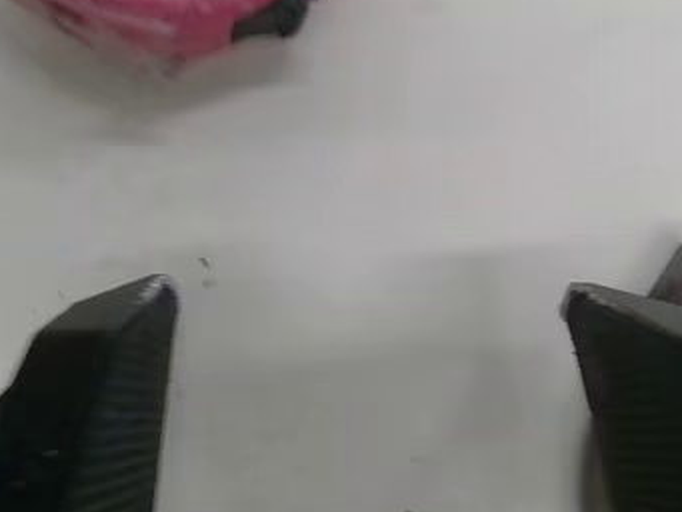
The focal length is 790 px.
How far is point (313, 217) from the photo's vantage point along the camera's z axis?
0.368ft

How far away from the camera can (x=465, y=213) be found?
11.7cm

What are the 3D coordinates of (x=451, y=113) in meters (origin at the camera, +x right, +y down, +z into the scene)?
(0.016, -0.021, 0.117)

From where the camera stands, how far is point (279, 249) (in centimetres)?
11.1

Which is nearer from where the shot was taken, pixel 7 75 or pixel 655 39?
pixel 7 75

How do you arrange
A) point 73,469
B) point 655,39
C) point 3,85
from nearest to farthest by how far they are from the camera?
1. point 73,469
2. point 3,85
3. point 655,39

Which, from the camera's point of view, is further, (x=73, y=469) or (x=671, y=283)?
(x=671, y=283)

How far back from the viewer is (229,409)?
0.350 feet

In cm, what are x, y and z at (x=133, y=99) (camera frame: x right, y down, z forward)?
(-2.9, -2.2, 10.7)

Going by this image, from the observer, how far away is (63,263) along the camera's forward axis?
0.342ft

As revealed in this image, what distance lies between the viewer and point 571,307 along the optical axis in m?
0.112

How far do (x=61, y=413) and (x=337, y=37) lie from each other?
6.9 centimetres

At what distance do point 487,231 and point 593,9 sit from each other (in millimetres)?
40

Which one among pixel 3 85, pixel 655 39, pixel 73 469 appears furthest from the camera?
pixel 655 39

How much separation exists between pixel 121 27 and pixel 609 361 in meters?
0.075

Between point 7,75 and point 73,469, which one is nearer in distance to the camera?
point 73,469

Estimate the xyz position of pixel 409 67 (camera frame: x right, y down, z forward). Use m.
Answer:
(0.010, -0.028, 0.116)

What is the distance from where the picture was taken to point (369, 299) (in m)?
0.113

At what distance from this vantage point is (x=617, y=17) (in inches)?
4.90

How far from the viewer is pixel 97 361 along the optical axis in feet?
0.252

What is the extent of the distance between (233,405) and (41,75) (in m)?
0.052

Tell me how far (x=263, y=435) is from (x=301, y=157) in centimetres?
3.9

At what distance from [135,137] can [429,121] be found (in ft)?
0.140
